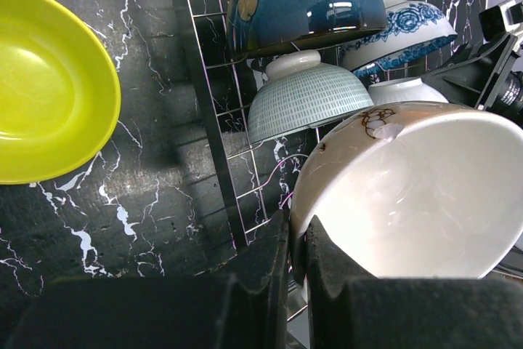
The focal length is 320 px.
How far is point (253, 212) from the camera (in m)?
0.360
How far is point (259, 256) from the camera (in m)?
0.088
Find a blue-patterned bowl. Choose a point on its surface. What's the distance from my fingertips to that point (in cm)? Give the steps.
Where the fingertips would meet: at (297, 215), depth ~ 14.9 cm
Blue-patterned bowl: at (268, 23), depth ~ 19.4 cm
Forward = object depth - fingertip depth = 19.4 - 14.9 = 4.5 cm
Right of the fingertips ~ -1.9 cm
Down from the fingertips ~ -11.3 cm
Straight-line distance = sqrt(forward**2 + right**2 + down**2) = sqrt(4.5**2 + (-1.9)**2 + (-11.3)**2) = 12.3 cm
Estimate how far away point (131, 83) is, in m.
0.259
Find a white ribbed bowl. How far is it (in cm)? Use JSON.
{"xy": [313, 92], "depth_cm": 22.8}
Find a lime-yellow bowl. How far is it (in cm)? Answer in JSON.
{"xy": [58, 75], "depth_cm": 21.9}
